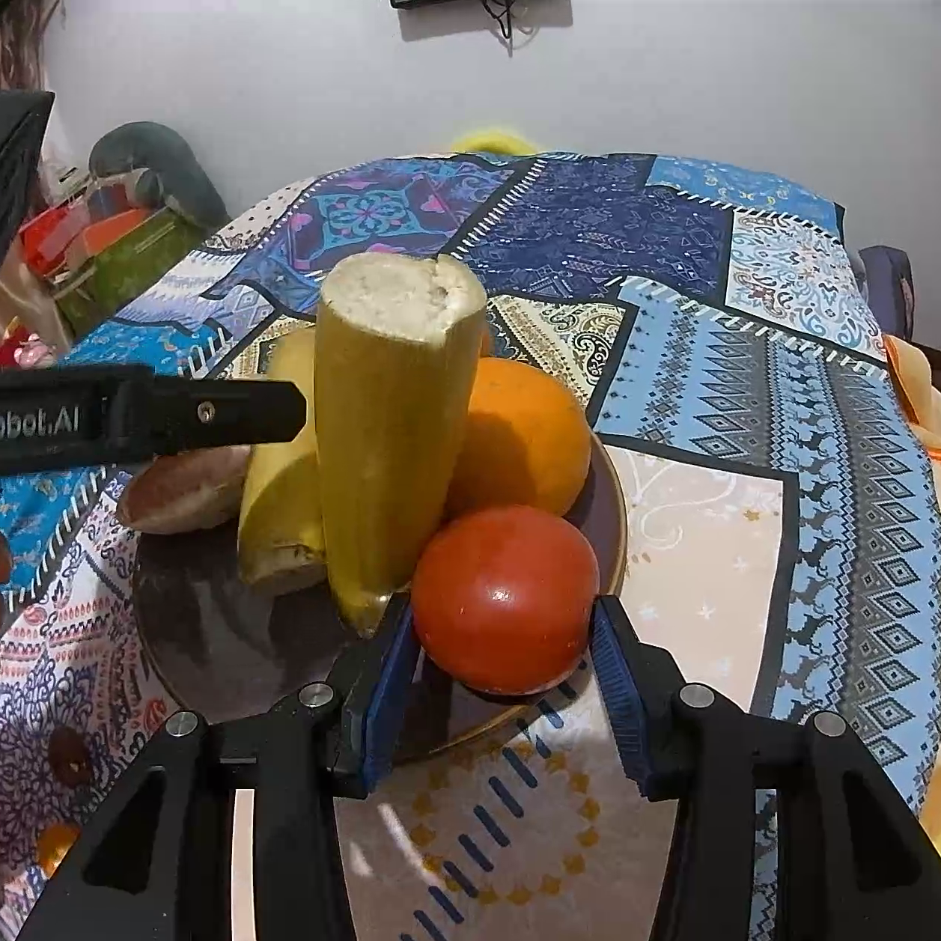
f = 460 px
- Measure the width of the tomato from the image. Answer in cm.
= 4.3
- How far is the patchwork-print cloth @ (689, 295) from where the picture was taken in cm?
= 25.9
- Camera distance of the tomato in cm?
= 10.0
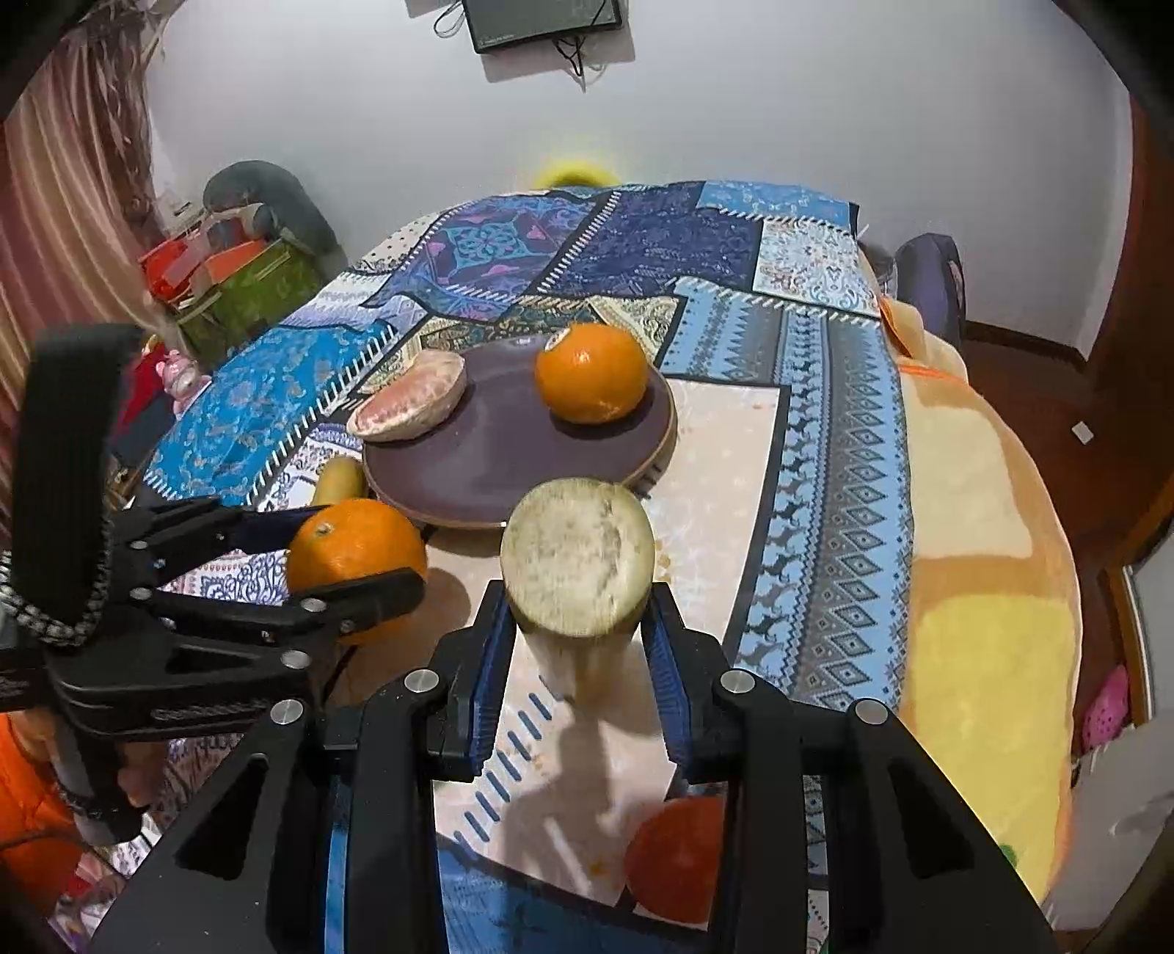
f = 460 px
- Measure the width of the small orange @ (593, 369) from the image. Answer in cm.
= 6.5
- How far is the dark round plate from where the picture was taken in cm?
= 26.1
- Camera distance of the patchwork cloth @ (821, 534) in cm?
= 20.1
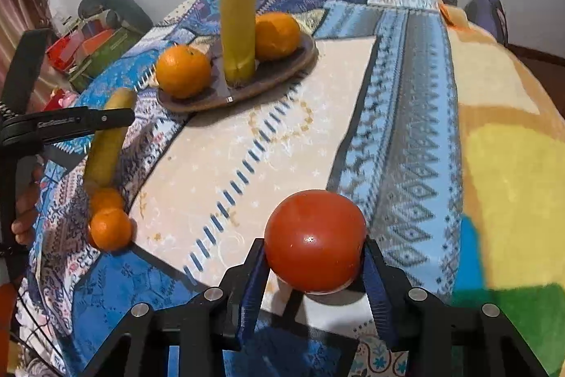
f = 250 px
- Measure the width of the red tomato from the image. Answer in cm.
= 4.3
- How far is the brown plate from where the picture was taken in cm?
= 25.3
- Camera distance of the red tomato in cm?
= 10.0
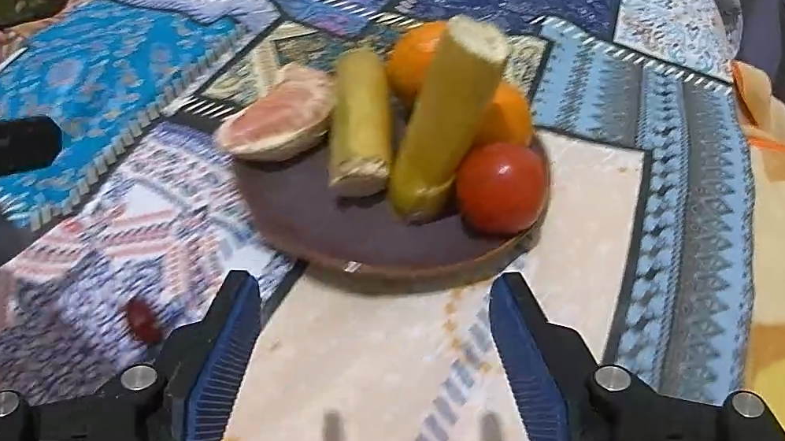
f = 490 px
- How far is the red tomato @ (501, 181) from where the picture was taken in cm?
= 23.2
